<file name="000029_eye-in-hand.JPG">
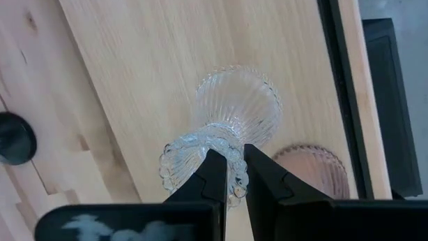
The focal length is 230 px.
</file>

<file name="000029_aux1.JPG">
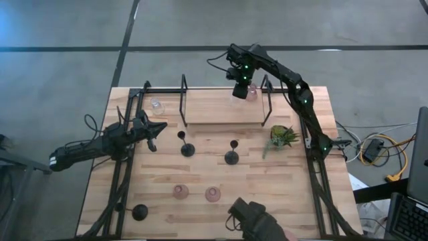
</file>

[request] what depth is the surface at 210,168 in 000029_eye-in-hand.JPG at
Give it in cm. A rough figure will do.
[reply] about 8 centimetres
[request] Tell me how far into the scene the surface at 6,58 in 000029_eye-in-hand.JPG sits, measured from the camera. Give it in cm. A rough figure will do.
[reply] about 26 centimetres
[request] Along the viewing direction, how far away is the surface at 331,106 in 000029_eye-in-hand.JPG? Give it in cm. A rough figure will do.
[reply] about 18 centimetres
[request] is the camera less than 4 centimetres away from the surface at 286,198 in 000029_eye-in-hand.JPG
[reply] no
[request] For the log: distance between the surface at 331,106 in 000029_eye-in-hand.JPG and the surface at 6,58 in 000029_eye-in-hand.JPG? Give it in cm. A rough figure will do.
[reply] about 34 centimetres
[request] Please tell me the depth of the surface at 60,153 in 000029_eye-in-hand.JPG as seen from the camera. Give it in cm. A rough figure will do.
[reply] about 28 centimetres
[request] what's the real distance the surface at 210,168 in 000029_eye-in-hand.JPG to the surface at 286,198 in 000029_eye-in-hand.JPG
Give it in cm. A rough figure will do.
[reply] about 3 centimetres
